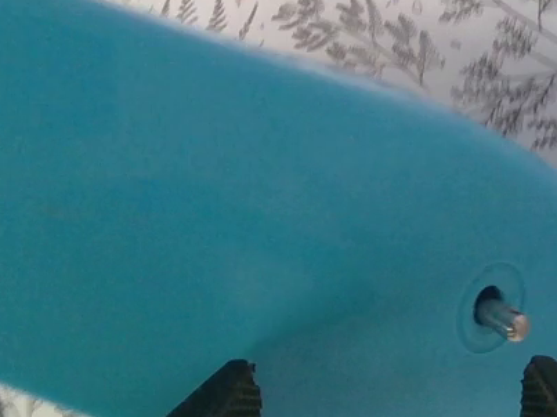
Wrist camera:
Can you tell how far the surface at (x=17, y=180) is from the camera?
10.4 centimetres
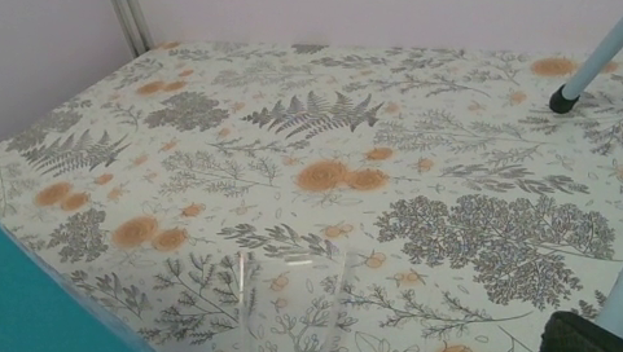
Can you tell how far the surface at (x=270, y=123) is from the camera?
59.7 centimetres
